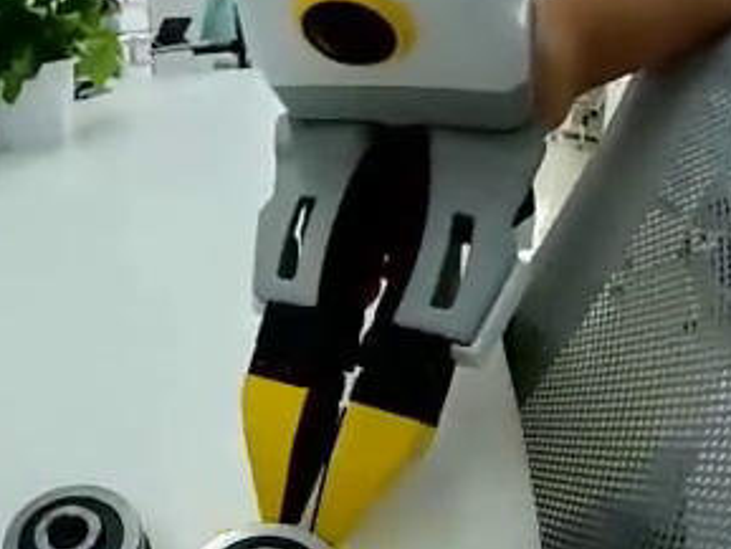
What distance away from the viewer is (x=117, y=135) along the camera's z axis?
0.71m

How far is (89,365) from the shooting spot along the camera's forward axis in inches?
8.54

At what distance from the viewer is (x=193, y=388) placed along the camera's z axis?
0.21m

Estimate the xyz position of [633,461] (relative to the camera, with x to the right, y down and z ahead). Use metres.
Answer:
(0.095, 0.062, 0.161)

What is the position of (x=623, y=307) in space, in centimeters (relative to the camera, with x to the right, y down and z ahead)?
(10.9, 1.2, 20.6)

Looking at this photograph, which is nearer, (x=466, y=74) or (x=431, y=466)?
(x=466, y=74)

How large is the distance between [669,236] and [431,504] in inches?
5.61

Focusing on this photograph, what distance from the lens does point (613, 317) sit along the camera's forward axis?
0.21 m

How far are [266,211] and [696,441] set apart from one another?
0.519ft

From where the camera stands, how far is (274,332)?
0.503ft

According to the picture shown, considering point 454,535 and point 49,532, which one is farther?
point 454,535

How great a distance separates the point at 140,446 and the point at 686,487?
189 mm

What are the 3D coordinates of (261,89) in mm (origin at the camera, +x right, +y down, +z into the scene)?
(-222, -417, 1137)

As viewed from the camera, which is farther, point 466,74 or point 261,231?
point 261,231

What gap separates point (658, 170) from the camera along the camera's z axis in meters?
0.21

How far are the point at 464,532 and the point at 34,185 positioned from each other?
52.9 cm

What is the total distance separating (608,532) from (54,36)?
81.2 cm

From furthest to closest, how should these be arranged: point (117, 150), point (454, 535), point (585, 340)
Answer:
point (117, 150), point (585, 340), point (454, 535)

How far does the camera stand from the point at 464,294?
0.455 ft

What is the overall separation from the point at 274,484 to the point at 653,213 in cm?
18.7

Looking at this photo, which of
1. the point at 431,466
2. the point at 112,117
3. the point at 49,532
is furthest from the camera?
the point at 112,117

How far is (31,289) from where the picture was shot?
28.0 cm

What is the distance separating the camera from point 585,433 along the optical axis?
0.19 m
